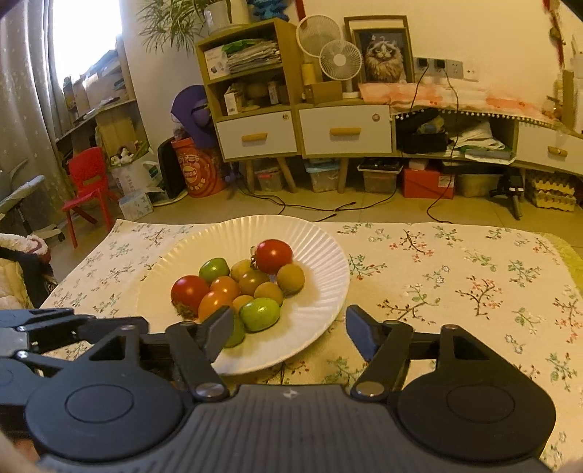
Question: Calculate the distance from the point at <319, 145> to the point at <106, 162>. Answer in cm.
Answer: 134.7cm.

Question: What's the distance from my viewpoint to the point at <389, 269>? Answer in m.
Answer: 0.276m.

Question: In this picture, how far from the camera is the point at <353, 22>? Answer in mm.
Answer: 871mm.

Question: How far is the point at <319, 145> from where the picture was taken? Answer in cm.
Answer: 105.5cm.

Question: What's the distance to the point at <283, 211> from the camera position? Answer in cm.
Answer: 113.3cm.

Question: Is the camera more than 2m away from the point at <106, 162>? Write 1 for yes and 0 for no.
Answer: 0

